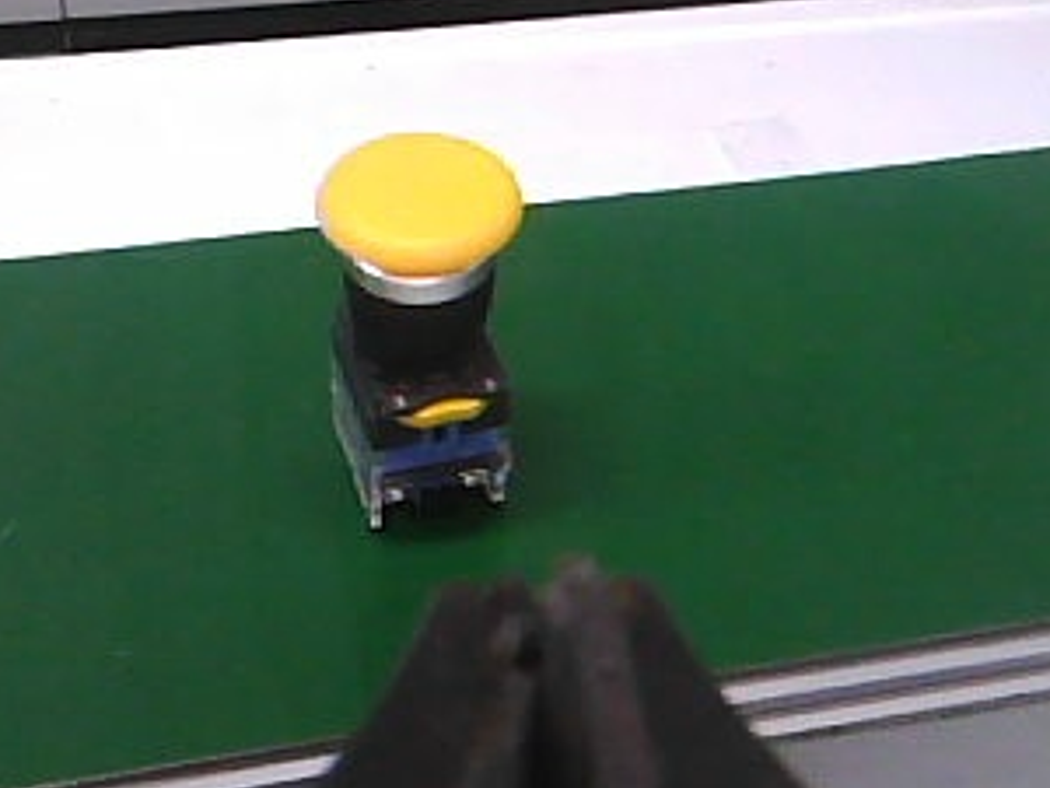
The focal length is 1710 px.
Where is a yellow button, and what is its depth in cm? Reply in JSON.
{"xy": [421, 204], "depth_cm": 31.0}
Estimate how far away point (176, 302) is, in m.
0.399
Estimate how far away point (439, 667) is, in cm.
10.2
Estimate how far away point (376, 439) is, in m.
0.329
